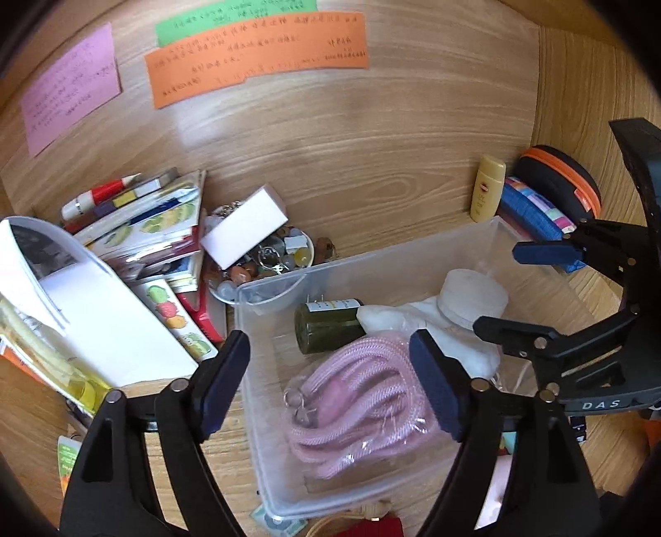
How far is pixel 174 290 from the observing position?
0.548ft

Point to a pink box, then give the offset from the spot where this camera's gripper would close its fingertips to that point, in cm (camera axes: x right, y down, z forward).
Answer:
(243, 231), offset (-7.0, -6.3, 6.5)

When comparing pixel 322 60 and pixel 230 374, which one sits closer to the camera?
pixel 230 374

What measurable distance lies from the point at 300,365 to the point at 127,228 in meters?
0.18

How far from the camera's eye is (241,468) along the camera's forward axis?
0.474 ft

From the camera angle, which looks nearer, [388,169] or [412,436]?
[412,436]

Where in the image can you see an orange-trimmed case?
(566, 185)

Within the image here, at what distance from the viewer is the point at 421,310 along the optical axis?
0.677ft

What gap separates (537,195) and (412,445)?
0.35m

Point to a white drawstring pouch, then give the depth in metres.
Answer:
[396, 318], 0.162 metres

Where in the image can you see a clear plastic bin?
[264, 371]

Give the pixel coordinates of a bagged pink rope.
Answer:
(351, 404)

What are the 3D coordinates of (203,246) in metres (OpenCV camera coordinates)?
(-0.105, -0.018, 0.193)

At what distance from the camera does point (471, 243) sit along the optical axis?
0.22 metres

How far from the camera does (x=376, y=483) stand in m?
0.13

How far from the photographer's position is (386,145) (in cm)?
25.9

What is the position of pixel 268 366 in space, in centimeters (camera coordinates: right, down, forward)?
(-5.6, 8.9, 21.3)

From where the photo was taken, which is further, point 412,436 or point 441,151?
point 441,151

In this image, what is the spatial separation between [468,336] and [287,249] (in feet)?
0.56

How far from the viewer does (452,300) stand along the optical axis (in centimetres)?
19.7

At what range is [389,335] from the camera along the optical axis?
0.496 ft

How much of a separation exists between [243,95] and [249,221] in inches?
4.76

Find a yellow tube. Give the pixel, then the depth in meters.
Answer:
(487, 188), 0.290 meters
